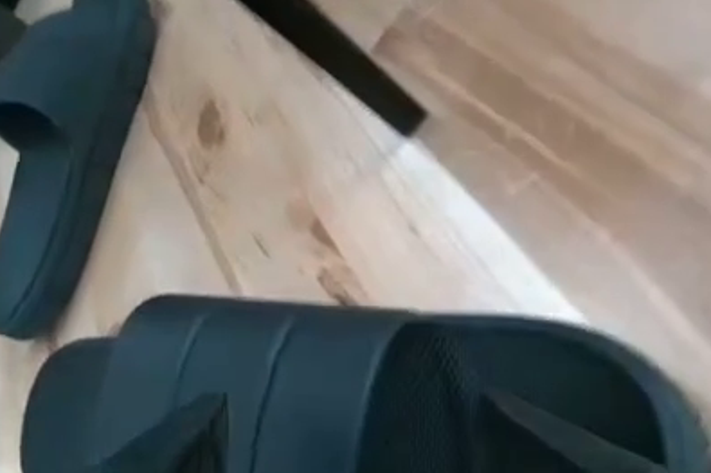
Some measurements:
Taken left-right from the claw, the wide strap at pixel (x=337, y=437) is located 0.3 cm left.
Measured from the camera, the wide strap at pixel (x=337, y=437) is 12.2 cm away.
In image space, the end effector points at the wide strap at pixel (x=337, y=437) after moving down.
